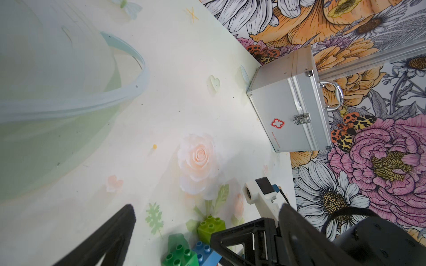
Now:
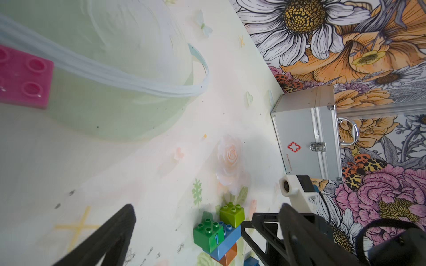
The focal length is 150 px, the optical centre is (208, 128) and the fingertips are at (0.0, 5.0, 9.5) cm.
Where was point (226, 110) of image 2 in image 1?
[182, 105]
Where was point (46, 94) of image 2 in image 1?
out of view
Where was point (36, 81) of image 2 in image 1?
out of view
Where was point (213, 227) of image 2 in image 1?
[184, 256]
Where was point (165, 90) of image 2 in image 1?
[69, 108]
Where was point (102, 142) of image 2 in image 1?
out of view
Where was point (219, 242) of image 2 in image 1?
out of view
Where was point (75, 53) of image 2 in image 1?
out of view
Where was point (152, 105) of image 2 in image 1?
[50, 133]
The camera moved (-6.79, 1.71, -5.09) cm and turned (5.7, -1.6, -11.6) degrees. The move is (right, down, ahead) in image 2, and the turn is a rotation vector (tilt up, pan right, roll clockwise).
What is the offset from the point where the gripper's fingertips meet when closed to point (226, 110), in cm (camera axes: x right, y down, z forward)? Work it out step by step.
Match in image 1: (182, 105)
Lens distortion: small
With the camera's turn undone = (182, 105) rotated by (-5.7, 1.6, 11.6) degrees = (190, 116)
Shift in x = 190 - 226 = -36 px
Pixels from centre = 190 - 208 = -18 px
Depth = (focal length * move right - pixels from centre * move ahead) / shift = (150 * (-6.79) - (-18) * (-5.09)) / (-36) = (-1018.5 - 91.62) / (-36) = -1110.12 / (-36) = 30.8 cm
Right of the camera = (x - centre x) * depth / focal length = (226 - 208) * 30.8 / 150 = 3.7 cm
Down from the camera = (y - centre y) * depth / focal length = (110 - 128) * 30.8 / 150 = -3.7 cm
Offset = (right, down, depth) - fingertips = (3.7, -3.7, 30.8) - (0.0, 5.0, 9.5) = (3.7, -8.7, 21.3) cm
Would closing now pinch that exact spot? no
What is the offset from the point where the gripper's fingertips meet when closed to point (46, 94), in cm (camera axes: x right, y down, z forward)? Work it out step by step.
Match in image 1: out of view, so can't triangulate
Depth ~ 10.7 cm
Right of the camera = (x - centre x) * depth / focal length = (46 - 208) * 10.7 / 150 = -11.6 cm
Down from the camera = (y - centre y) * depth / focal length = (94 - 128) * 10.7 / 150 = -2.4 cm
Offset = (right, down, depth) - fingertips = (-11.6, -2.4, 10.7) - (0.0, 5.0, 9.5) = (-11.6, -7.4, 1.2) cm
Would closing now pinch that exact spot? no
